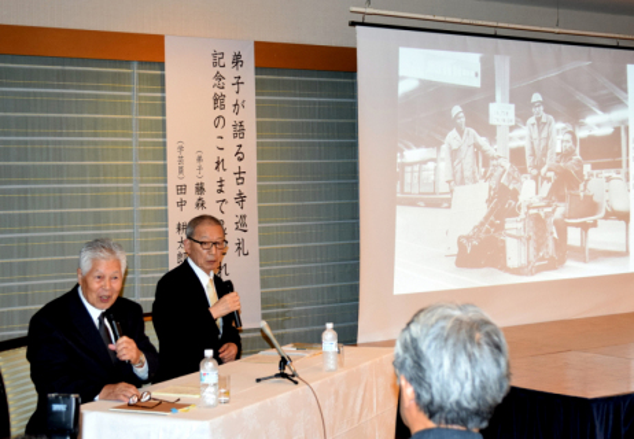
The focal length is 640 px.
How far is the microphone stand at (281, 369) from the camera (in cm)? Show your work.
Opposite edges: (255, 379), (298, 381)
Real span parallel to the image plane: about 16.8 cm
Span in pixels = sqrt((298 - 255)^2 + (381 - 379)^2) = 43 px
Distance from the camera = focal length * real span / span in pixels = 640 * 16.8 / 43 = 250.0 cm
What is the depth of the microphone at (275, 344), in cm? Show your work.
Opposite edges: (264, 320), (264, 380)
Real span parallel to the image plane: about 23.8 cm
Span in pixels = 380 - 320 = 60 px
Distance from the camera = focal length * real span / span in pixels = 640 * 23.8 / 60 = 253.9 cm
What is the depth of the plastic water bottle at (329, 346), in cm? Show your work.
Opposite edges: (328, 322), (331, 371)
Real span parallel to the image plane: about 21.0 cm
Span in pixels = sqrt((331 - 328)^2 + (371 - 322)^2) = 49 px
Distance from the camera = focal length * real span / span in pixels = 640 * 21.0 / 49 = 274.3 cm
